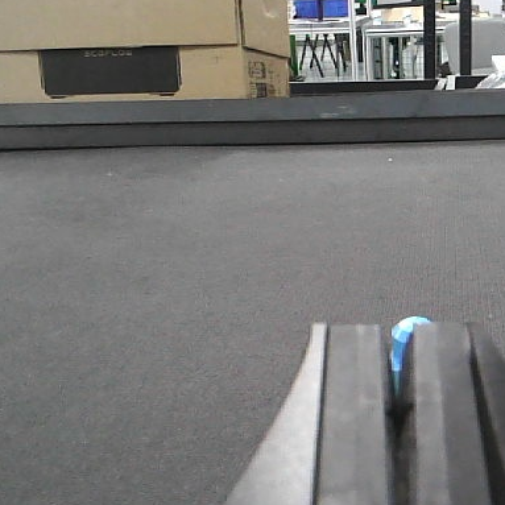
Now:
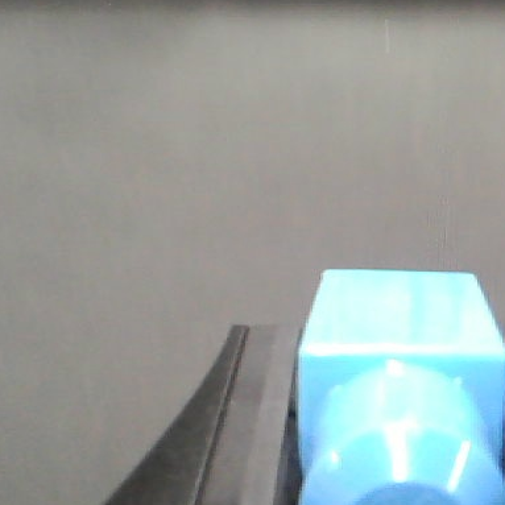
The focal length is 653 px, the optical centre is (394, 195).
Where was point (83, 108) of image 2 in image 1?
[113, 211]
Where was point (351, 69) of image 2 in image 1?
[357, 182]
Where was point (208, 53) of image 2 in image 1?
[229, 175]
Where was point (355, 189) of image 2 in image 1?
[358, 256]
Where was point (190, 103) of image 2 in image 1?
[210, 206]
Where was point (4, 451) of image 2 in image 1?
[15, 435]
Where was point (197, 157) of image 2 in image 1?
[213, 239]
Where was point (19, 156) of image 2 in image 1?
[51, 242]
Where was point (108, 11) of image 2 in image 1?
[141, 151]
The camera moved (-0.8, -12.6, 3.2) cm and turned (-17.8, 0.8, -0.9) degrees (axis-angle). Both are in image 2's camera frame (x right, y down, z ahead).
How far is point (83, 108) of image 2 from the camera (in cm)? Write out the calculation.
Match in image 1: (113, 211)
Lens distortion: small
Corrected for the turn = (113, 211) rotated by (17.8, -0.8, 0.9) degrees = (91, -3)
Shift in y = -3 - 108 = -111 px
Pixels from centre = -3 - 195 = -198 px
Depth = (focal length · move down - pixels from centre · move ahead) / shift = (653 · (-12.6) - (-198) · 3.2) / (-111) = (-8227.8 - (-633.6)) / (-111) = -7594.2 / (-111) = 68.4 cm
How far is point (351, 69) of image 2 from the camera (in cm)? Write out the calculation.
Match in image 1: (357, 182)
Lens distortion: small
Corrected for the turn = (357, 182) rotated by (17.8, -0.8, 0.9) degrees = (347, -30)
Shift in y = -30 - 69 = -99 px
Pixels from centre = -30 - 195 = -225 px
Depth = (focal length · move down - pixels from centre · move ahead) / shift = (653 · (-12.6) - (-225) · 3.2) / (-99) = (-8227.8 - (-720)) / (-99) = -7507.8 / (-99) = 75.8 cm
